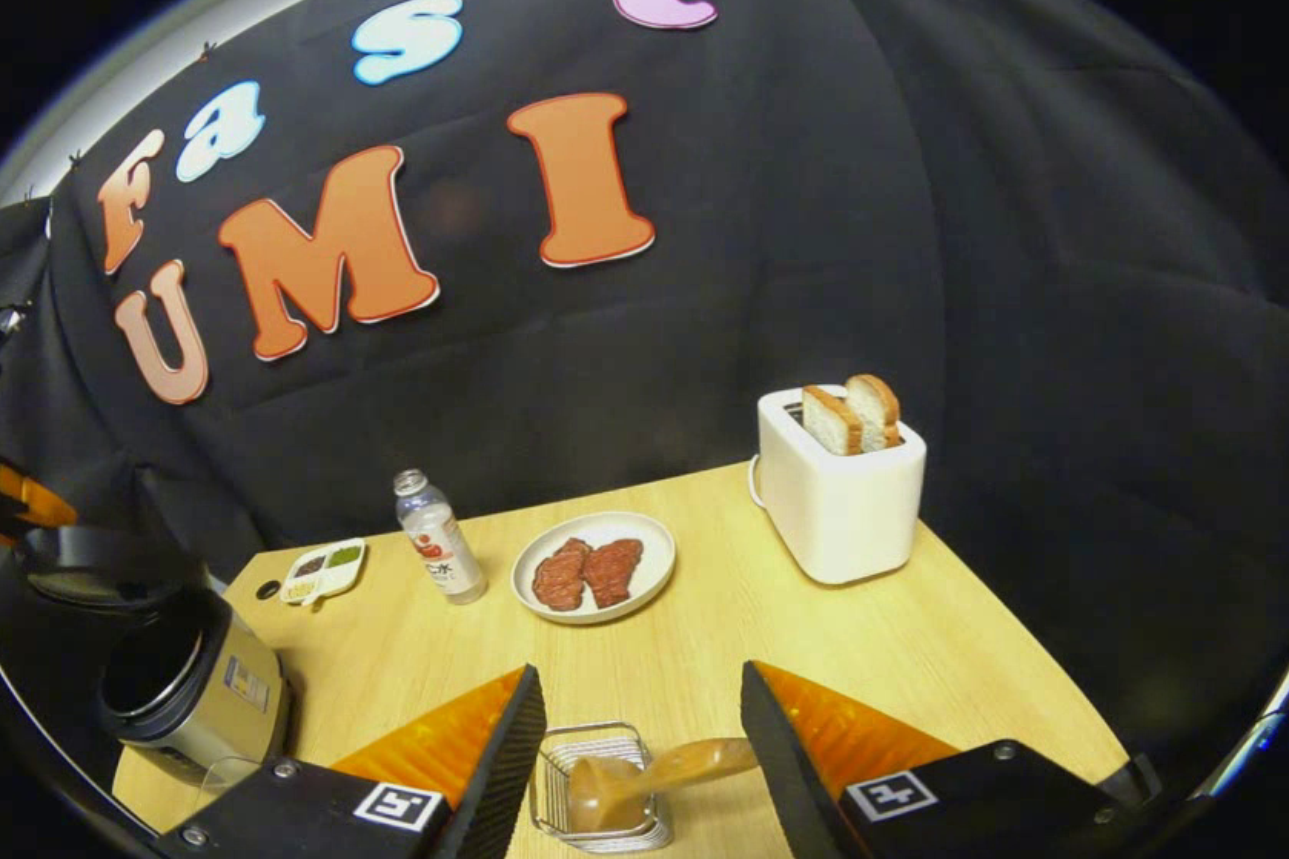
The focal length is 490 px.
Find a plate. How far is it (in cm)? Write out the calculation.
Position in the image: (603, 526)
Edge pixels: (515, 591), (675, 545)
Apparent span = sqrt((675 - 515)**2 + (591 - 545)**2) = 166 px
Real span ~ 19.5 cm
Depth = focal length * real span / apparent span = 490 * 19.5 / 166 = 57.6 cm
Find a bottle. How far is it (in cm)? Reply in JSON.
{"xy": [424, 515], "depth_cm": 50.9}
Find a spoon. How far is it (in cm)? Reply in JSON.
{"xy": [603, 810], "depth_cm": 20.0}
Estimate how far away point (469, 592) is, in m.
0.553
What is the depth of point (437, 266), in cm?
60.7
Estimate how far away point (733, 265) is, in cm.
64.0
